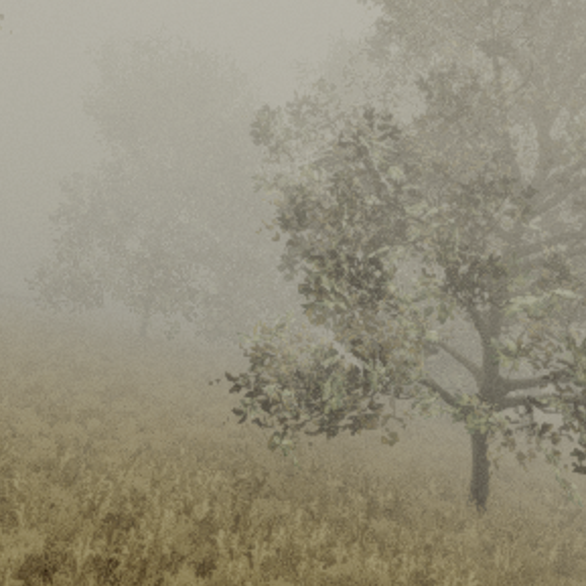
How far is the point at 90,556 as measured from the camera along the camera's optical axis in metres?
7.07

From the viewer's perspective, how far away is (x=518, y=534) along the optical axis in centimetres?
1134

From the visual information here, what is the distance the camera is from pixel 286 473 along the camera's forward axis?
13931 millimetres

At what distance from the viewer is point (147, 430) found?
13885 millimetres

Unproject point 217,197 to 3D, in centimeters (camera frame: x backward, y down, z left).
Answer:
(-3335, -506, 407)

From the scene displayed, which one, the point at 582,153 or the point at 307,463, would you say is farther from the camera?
the point at 307,463

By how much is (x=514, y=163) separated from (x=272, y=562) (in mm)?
9402

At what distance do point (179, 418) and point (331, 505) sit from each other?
620 centimetres

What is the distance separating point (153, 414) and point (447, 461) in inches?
336

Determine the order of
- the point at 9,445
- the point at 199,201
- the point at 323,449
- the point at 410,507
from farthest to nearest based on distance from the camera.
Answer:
1. the point at 199,201
2. the point at 323,449
3. the point at 410,507
4. the point at 9,445

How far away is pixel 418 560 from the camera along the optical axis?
9.11m

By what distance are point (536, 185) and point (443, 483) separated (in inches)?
271

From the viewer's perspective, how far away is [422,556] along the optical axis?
9.66 metres

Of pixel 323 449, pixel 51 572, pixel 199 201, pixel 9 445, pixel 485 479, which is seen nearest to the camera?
pixel 51 572

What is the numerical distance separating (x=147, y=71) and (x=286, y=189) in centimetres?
2247

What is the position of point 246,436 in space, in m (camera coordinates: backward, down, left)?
(-15.19, 3.25, 1.17)

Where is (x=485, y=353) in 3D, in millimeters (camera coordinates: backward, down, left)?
(-13674, 1148, -3743)

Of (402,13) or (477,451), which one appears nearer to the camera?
(402,13)

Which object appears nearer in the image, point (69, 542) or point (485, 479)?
point (69, 542)

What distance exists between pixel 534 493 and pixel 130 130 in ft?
88.0

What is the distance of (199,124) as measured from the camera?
3288 centimetres

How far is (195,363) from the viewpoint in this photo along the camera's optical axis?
99.9ft
